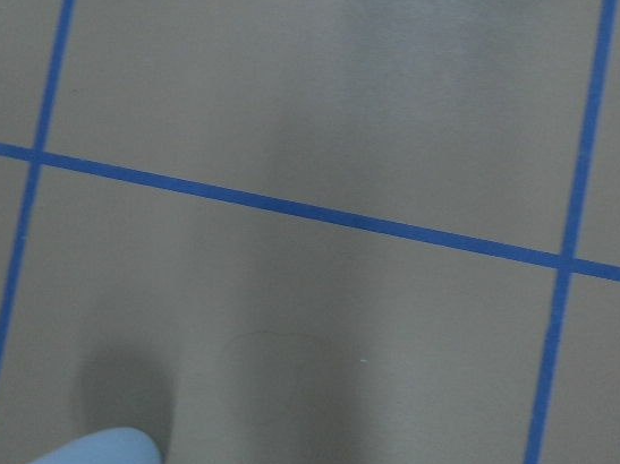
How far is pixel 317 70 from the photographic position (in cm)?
38.5

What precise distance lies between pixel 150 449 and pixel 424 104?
1.041 ft

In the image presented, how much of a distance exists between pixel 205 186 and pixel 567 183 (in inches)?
10.26

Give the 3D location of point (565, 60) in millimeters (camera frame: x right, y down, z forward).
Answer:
(181, -122, 367)

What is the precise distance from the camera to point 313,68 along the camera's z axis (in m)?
0.385

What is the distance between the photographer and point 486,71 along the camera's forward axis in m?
0.373

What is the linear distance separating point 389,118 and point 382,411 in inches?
8.36

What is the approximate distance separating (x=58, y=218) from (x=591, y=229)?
393mm

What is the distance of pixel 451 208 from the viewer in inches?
14.72

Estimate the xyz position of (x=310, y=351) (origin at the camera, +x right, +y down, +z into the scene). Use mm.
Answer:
(0, 87, 383)

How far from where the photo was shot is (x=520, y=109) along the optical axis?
1.213 ft

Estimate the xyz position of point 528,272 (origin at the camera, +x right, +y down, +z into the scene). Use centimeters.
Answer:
(15.4, 2.8, 36.8)

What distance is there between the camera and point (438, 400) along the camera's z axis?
0.374 metres

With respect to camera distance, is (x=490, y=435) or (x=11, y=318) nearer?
(x=490, y=435)

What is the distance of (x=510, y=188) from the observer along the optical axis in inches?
14.56

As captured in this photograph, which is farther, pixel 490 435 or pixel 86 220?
pixel 86 220

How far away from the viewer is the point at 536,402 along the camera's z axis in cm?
36.7

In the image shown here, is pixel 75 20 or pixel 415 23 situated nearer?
pixel 415 23

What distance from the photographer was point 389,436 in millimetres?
377

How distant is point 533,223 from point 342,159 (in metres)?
0.143

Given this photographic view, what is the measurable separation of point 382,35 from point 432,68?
4.4cm
